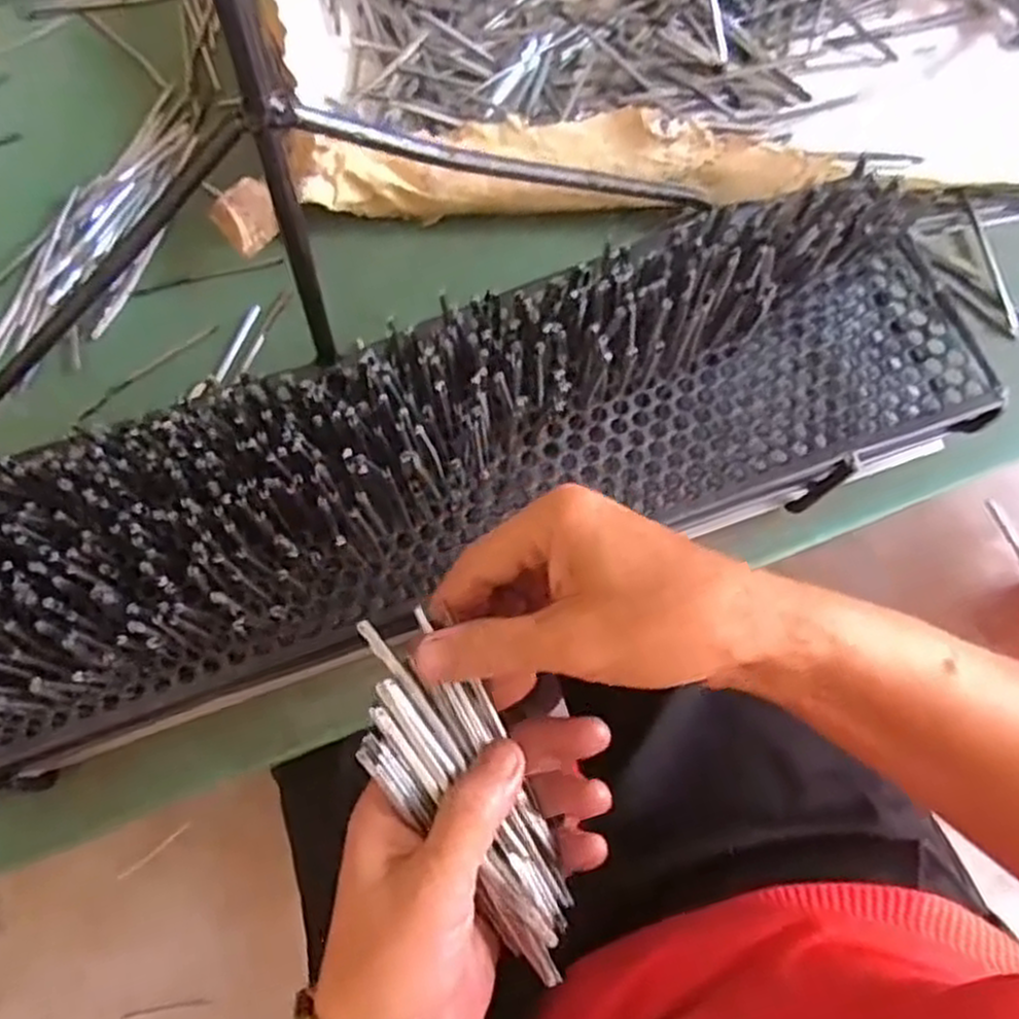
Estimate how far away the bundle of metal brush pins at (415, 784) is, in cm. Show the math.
Opposite edges: (357, 623), (572, 905)
Actual size ≈ 13.0 cm
Size in pixels = √((572 - 357)² + (905 - 623)²) = 355 px
Focal length ≈ 800 px
Distance from the camera = focal length × actual size / size in pixels = 800 × 13.0 / 355 = 29.3 cm
